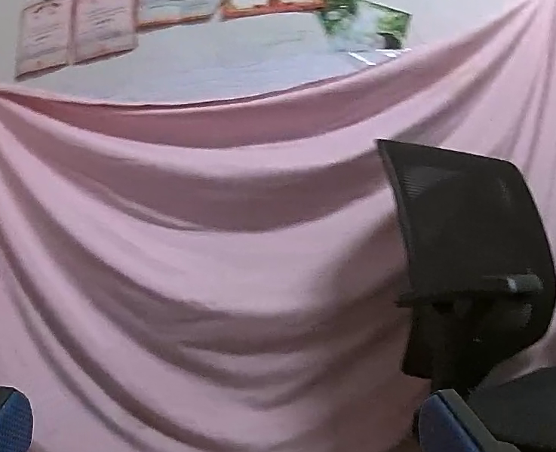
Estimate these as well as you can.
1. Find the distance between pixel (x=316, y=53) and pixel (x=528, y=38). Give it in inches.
approximately 23.7 inches
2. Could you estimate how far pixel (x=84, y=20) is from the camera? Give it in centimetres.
approximately 119.4 centimetres
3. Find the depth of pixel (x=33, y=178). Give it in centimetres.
approximately 104.7 centimetres
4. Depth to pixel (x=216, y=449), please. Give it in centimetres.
approximately 93.8 centimetres
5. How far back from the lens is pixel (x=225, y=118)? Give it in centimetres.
approximately 106.3 centimetres
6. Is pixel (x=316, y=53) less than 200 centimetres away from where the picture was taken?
yes
